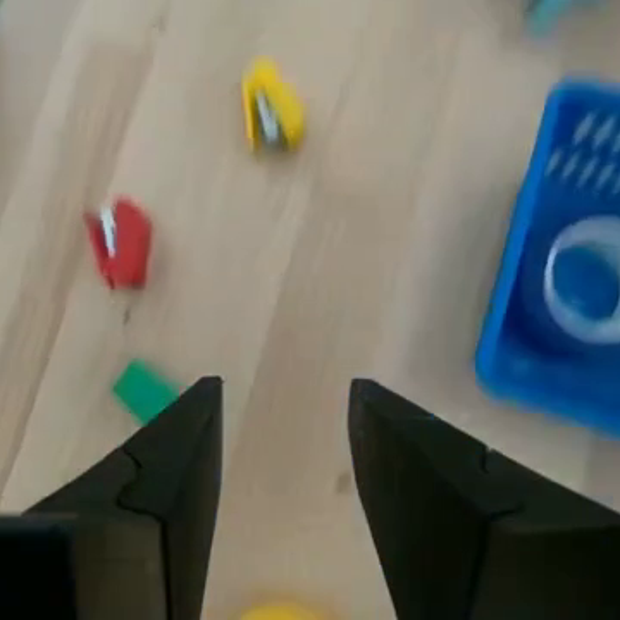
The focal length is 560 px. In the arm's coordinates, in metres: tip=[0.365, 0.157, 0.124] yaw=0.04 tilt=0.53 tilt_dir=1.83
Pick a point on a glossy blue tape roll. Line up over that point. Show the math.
Glossy blue tape roll: at (603, 285)
Where the gripper would land: (302, 401)
Offset right in the image ~ 0.128 m
Offset up in the image ~ 0.048 m
Image right, in the arm's axes = (cos(yaw), sin(yaw)) = (cos(0.04), sin(0.04)) = (0.999, 0.040)
Image up, in the arm's axes = (-sin(yaw), cos(yaw)) = (-0.040, 0.999)
Move = offset right * image right + offset up * image up = 0.128 * (0.999, 0.040) + 0.048 * (-0.040, 0.999) = (0.126, 0.053) m
Target = tip + move = (0.365, 0.157) + (0.126, 0.053) = (0.491, 0.210) m
Distance to move = sqrt(0.126**2 + 0.053**2) = 0.137 m
Lined up before moving (within 0.02 m)? 0.137 >= 0.02, so no
